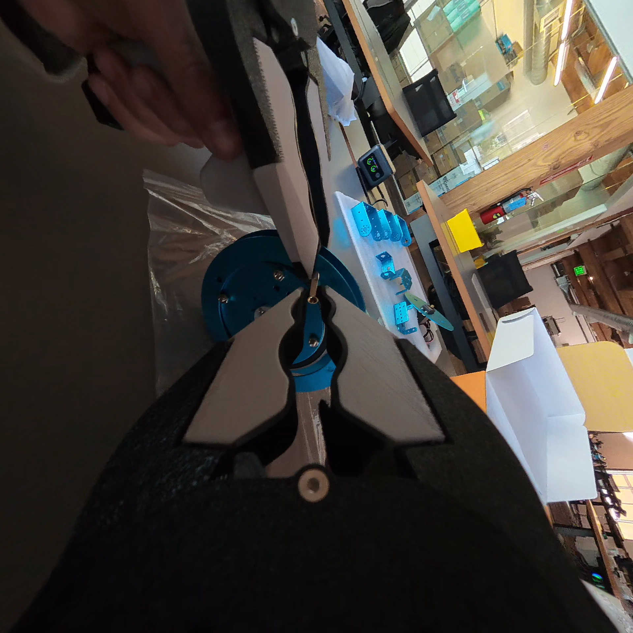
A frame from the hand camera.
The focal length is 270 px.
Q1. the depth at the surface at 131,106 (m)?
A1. 0.138 meters or so.

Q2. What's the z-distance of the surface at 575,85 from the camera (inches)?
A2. About 131.8 inches from the camera.

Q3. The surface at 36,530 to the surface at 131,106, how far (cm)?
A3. Best guess: 20.9 centimeters.

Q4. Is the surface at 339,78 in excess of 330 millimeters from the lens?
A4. Yes

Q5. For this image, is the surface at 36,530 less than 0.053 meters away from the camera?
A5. No

